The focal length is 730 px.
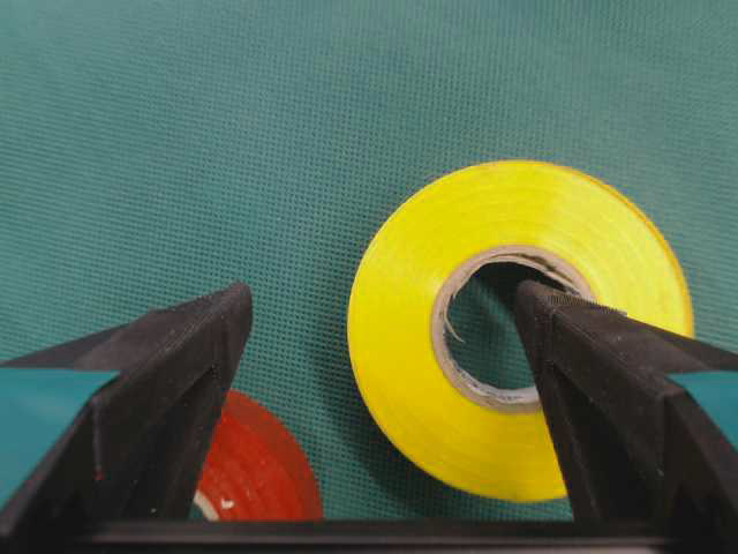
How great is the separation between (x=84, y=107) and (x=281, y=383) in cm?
9.0

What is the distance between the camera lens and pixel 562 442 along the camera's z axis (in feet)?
0.439

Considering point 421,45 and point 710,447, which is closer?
point 710,447

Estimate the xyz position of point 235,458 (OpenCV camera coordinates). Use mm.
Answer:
(-27, 41, 162)

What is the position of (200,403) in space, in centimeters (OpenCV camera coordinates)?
(-3.0, 2.5, 14.1)

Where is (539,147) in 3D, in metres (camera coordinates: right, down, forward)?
(0.045, -0.031, 0.180)

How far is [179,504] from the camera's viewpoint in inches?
5.11

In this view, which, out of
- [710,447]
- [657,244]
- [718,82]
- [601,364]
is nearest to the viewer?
[710,447]

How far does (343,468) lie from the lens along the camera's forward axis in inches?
7.16

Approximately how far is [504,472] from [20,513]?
0.329 feet

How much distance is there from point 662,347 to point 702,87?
94 millimetres

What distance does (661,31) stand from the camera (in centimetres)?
17.8

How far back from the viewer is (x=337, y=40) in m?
0.188

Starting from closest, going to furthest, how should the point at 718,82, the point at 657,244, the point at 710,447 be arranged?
the point at 710,447 < the point at 657,244 < the point at 718,82

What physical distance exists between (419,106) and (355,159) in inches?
0.82

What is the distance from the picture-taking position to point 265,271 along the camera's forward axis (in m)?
0.186

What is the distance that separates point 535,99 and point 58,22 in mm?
127

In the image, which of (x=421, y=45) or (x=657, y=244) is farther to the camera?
(x=421, y=45)

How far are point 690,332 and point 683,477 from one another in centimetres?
7.3

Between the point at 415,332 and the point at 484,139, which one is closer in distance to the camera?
the point at 415,332

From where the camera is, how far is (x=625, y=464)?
124 millimetres

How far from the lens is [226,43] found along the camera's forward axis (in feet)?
0.625

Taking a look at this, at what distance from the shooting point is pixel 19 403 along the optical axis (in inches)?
3.74
